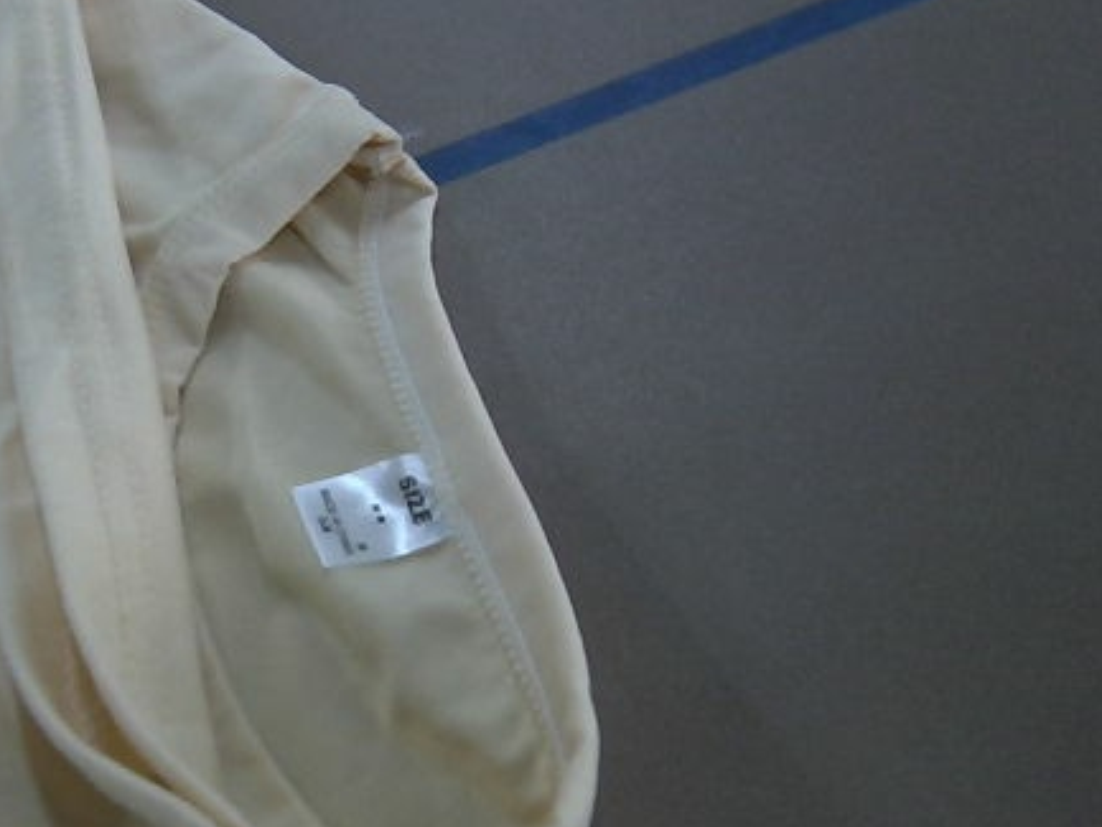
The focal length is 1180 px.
Query: Please work out how wide the small white neck label at (375, 512) is. I need it in m. Number only.
Result: 0.025
Query: Depth reading at the small white neck label at (375, 512) (m)? Number only.
Result: 0.221
